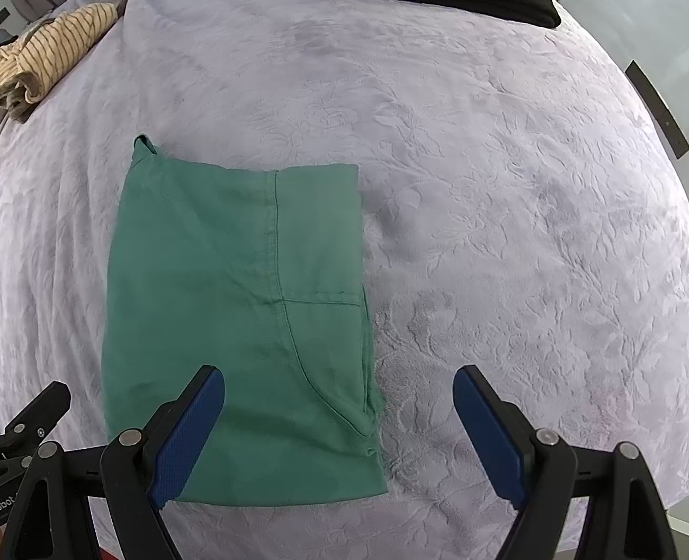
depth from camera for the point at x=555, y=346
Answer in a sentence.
The z-distance from the camera to the point at x=555, y=346 is 24.8 centimetres.
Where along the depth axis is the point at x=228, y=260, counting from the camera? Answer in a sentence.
The point at x=228, y=260 sits 25.3 centimetres from the camera.
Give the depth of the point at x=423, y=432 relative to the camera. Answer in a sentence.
The distance from the camera to the point at x=423, y=432 is 24.3 centimetres.
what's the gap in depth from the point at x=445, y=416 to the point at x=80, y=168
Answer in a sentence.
Along the optical axis, the point at x=80, y=168 is offset behind the point at x=445, y=416 by 11.1 centimetres.
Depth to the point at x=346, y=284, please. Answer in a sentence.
Along the camera's viewing axis, the point at x=346, y=284 is 24.0 centimetres out.
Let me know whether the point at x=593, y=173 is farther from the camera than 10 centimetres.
Yes.
